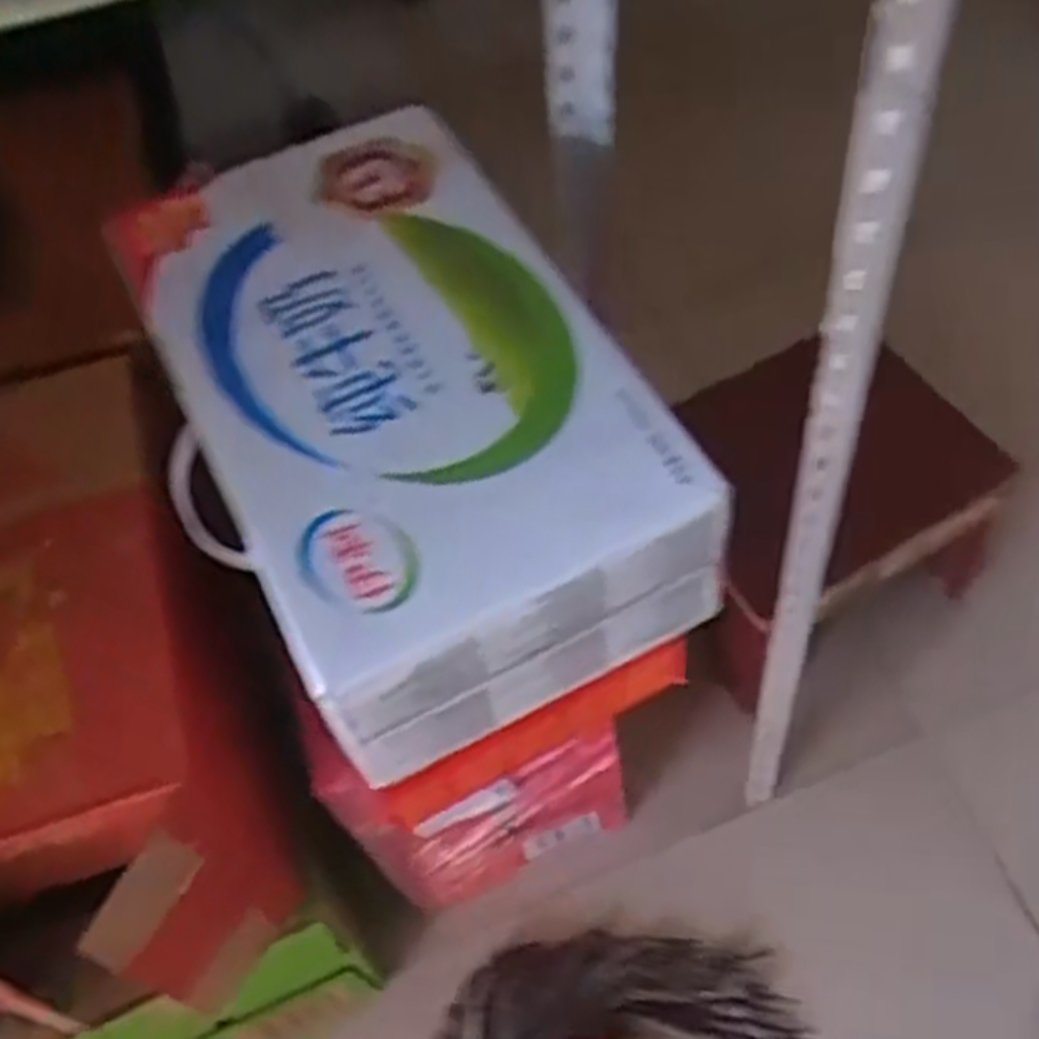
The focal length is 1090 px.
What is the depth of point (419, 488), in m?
0.543
